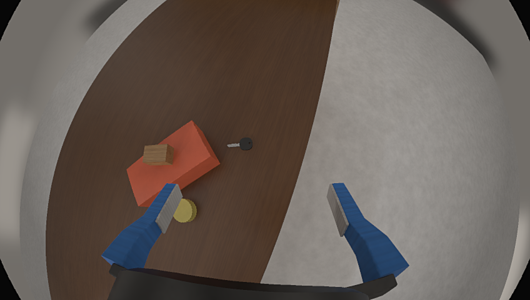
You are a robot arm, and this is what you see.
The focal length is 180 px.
**Question:** For alignment with the key, would you move the gripper left or right?
**Answer:** left

**Question:** Figure out the distance from the fingertips to the box at (182, 168). [centimetres] Roughly is fine.
**Answer:** 19

**Question:** teleop check: sideways distance from claw to the cap? [centimetres] Roughly is fine. Use signs: + is right.
**Answer:** -13

**Question:** The block at (158, 154) closer than 10 cm to the fingertips? Return a boolean.
**Answer:** false

